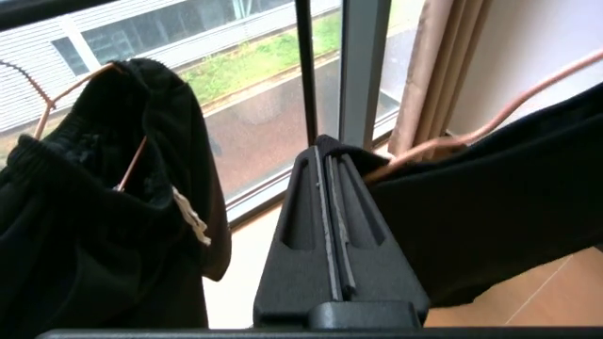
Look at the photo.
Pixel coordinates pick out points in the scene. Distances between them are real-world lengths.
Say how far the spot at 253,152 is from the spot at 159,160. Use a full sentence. The vector from the spot at 253,152 to the spot at 159,160 has a length of 91.7 centimetres.
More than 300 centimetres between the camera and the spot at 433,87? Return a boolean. False
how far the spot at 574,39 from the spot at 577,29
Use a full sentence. The real-world distance between the spot at 574,39 and the spot at 577,29 is approximately 2.7 centimetres.
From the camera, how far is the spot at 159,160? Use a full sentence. Seen from the camera, the spot at 159,160 lies at a depth of 38.5 centimetres.
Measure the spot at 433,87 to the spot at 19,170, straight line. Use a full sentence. The spot at 433,87 and the spot at 19,170 are 126.5 centimetres apart.
